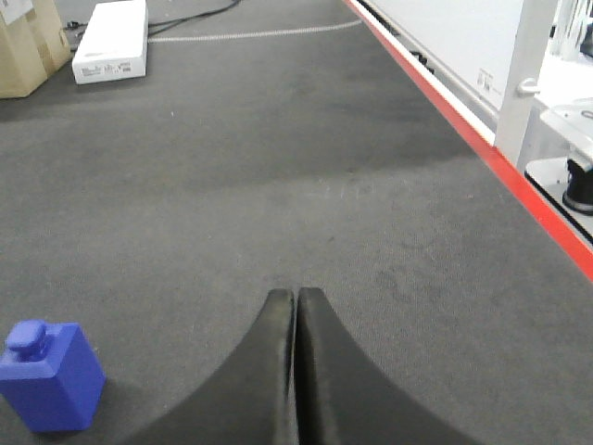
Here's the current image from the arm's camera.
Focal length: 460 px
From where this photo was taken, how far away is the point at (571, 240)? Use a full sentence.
In camera coordinates, the point at (571, 240) has a depth of 0.488 meters.
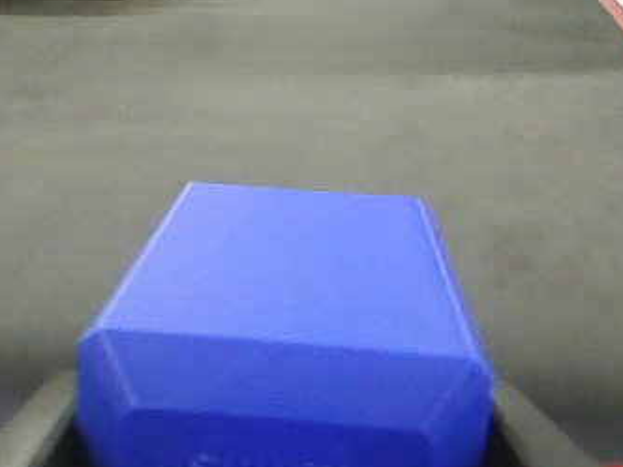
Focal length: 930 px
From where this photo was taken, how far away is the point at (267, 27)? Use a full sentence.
In camera coordinates, the point at (267, 27) has a depth of 1.333 meters.
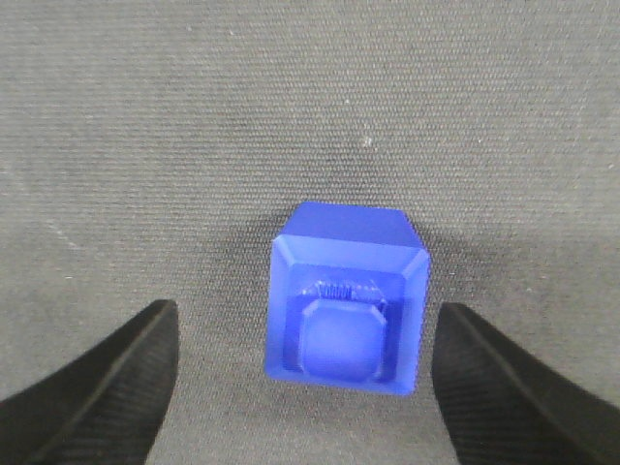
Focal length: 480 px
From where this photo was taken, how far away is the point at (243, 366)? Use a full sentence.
In camera coordinates, the point at (243, 366) has a depth of 0.230 meters.
